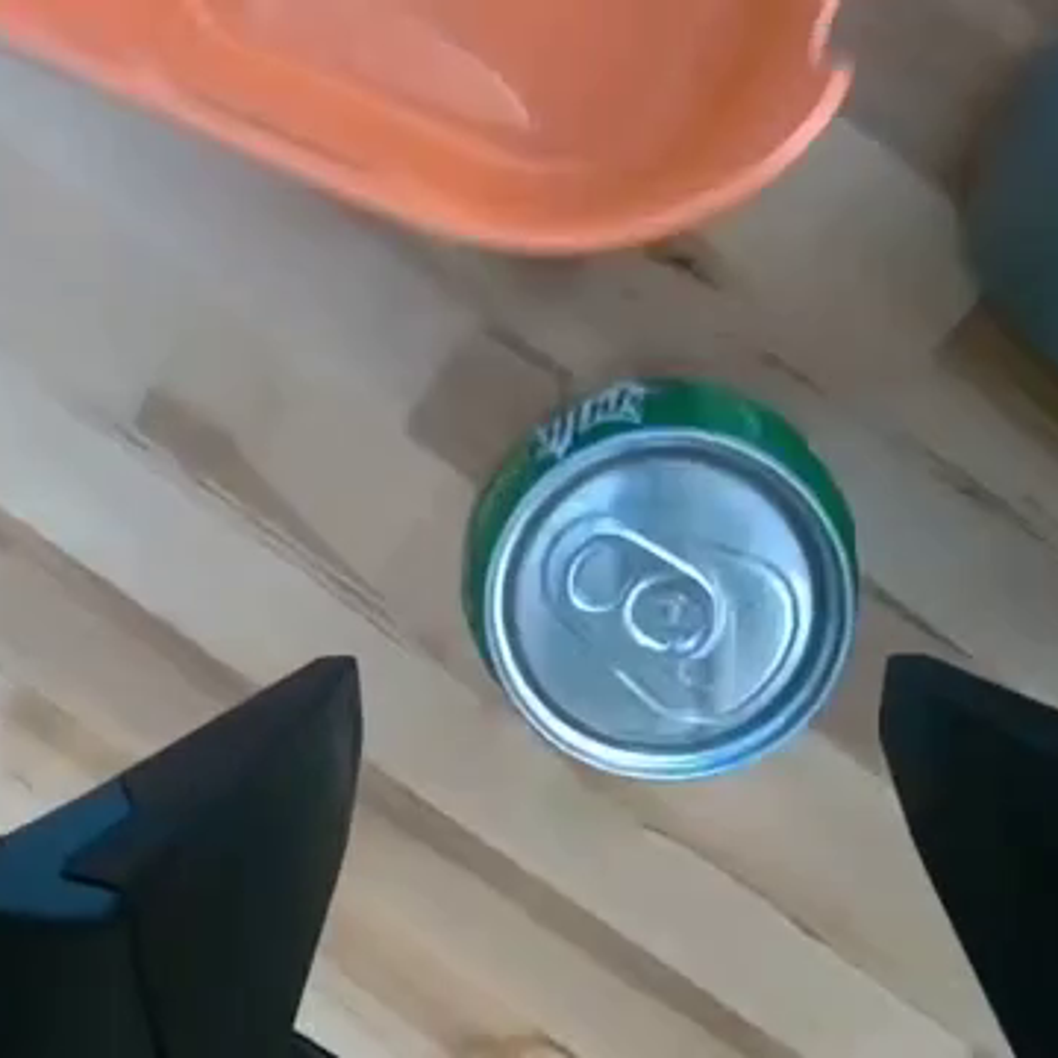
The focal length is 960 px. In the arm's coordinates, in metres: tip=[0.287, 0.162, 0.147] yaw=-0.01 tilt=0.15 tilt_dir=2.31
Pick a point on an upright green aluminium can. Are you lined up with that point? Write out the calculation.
Upright green aluminium can: pixel (665, 601)
Spot straight below the gripper: (639, 601)
Offset right in the image ~ 0.003 m
Offset up in the image ~ -0.001 m
Image right, in the arm's axes = (cos(yaw), sin(yaw)) = (cos(-0.01), sin(-0.01)) = (1.000, -0.010)
Image up, in the arm's axes = (-sin(yaw), cos(yaw)) = (0.010, 1.000)
Move = offset right * image right + offset up * image up = 0.003 * (1.000, -0.010) + (-0.001) * (0.010, 1.000) = (0.003, -0.001) m
Target = tip + move = (0.287, 0.162) + (0.003, -0.001) = (0.290, 0.161) m
Length of the move = sqrt(0.003**2 + (-0.001)**2) = 0.003 m
Lined up (within 0.02 m)? 0.003 < 0.02, so yes
